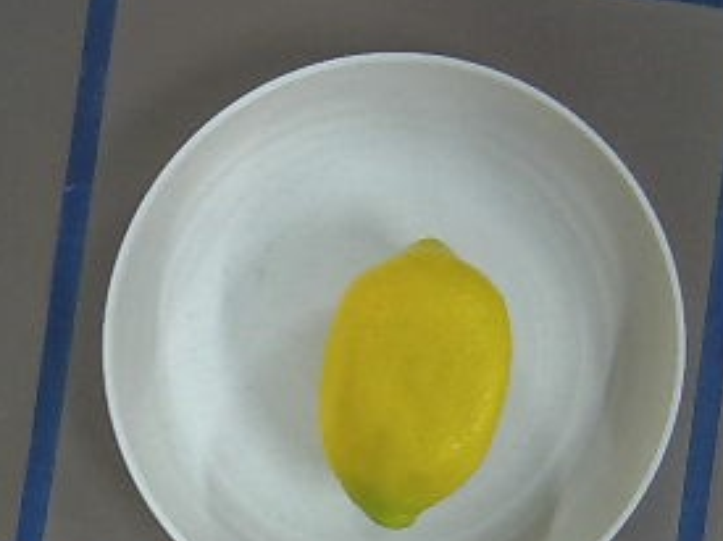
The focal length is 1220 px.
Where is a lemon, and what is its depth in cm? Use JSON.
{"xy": [421, 329], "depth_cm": 38.4}
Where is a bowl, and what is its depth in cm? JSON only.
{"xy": [364, 156], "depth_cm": 43.4}
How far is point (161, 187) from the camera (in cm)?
41.1
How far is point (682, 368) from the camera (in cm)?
41.8
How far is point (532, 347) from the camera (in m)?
0.44
